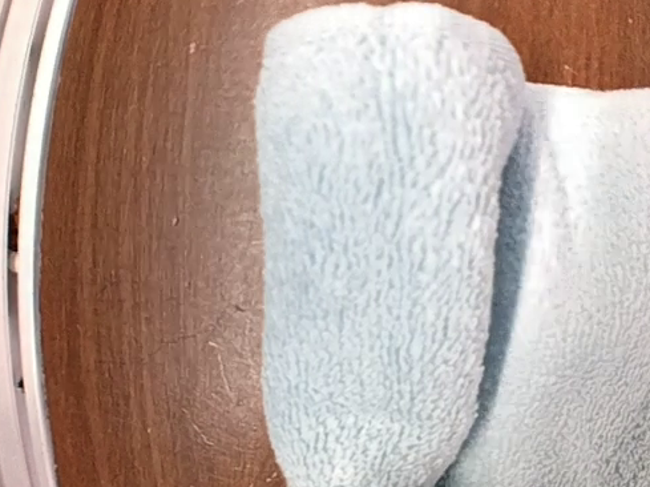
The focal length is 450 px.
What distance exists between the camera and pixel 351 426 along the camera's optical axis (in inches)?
2.72

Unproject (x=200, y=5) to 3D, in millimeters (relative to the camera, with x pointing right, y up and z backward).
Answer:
(-38, 71, -119)

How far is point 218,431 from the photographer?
125 millimetres

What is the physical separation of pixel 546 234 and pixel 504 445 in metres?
0.05

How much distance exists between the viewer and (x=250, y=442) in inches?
4.81

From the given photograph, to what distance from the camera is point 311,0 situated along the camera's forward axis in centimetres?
11.1

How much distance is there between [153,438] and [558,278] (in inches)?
5.05

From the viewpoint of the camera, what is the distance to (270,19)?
0.11 meters

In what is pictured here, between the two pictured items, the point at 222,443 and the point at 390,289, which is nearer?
the point at 390,289

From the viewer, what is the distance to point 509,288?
0.295 ft

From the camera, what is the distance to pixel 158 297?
0.414ft

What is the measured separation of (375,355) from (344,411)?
0.01 m

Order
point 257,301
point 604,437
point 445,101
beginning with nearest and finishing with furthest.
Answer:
point 445,101, point 604,437, point 257,301

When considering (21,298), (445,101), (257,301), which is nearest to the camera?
(445,101)

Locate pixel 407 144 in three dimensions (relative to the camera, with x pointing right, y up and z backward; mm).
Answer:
(13, 15, -68)

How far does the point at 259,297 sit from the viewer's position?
119 millimetres

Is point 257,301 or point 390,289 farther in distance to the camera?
point 257,301

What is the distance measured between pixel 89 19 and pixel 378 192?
0.13 metres

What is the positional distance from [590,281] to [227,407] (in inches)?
4.02

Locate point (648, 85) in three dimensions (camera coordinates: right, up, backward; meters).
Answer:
(0.083, 0.042, -0.091)

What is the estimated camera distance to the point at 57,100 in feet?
0.44

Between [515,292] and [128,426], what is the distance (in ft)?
0.41
